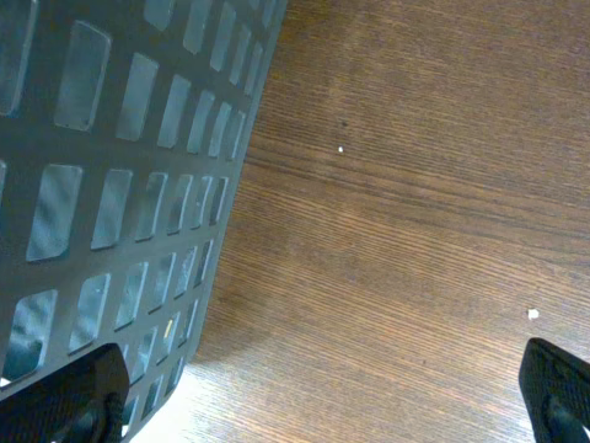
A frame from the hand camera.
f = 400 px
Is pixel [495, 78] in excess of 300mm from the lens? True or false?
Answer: False.
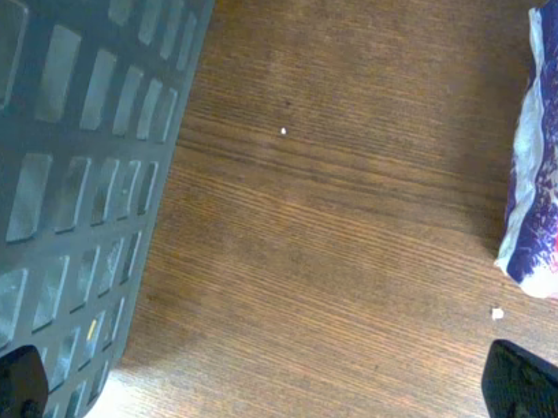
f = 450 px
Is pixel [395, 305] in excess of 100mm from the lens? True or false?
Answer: True.
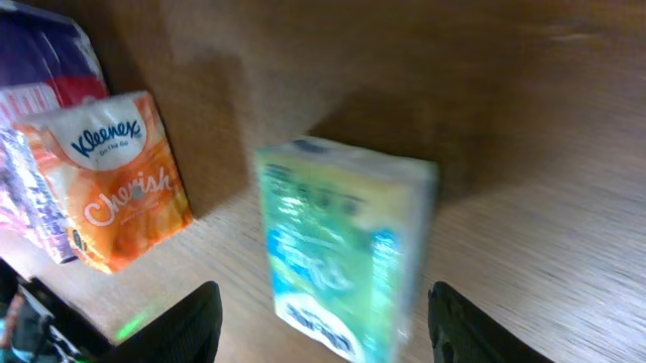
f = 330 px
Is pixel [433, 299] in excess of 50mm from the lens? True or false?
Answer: True.
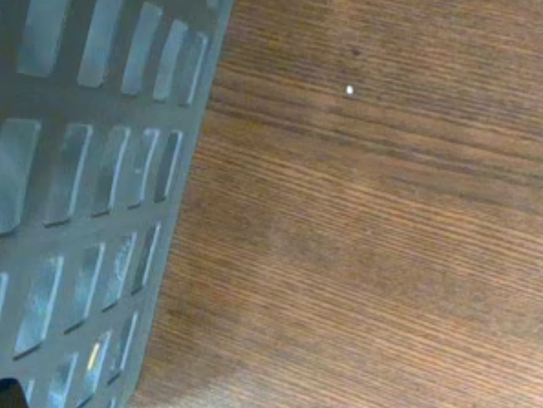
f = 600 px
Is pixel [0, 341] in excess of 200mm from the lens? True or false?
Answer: False.
